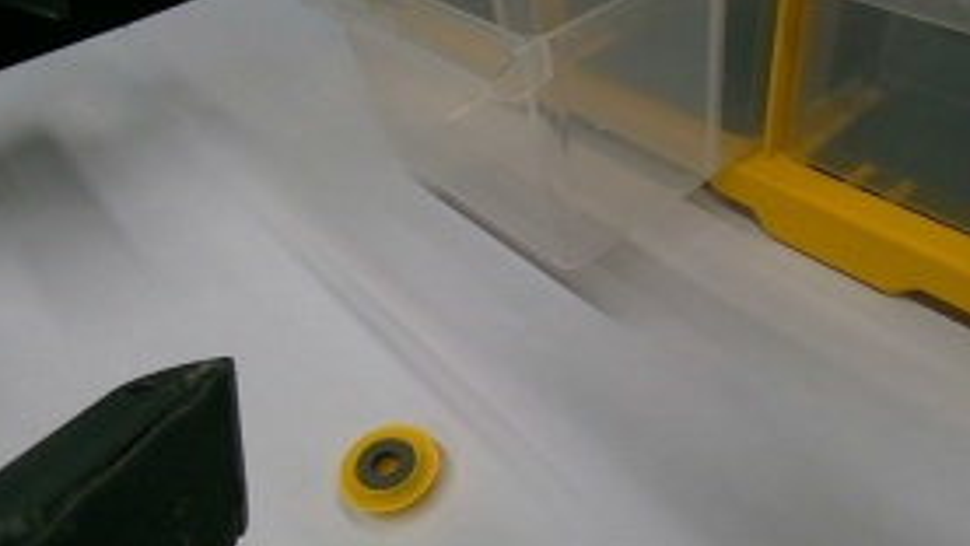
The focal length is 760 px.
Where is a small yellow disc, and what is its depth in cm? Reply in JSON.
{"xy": [393, 460], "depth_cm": 22.8}
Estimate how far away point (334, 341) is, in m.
0.27
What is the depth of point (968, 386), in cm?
22.3
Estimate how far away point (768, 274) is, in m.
0.27
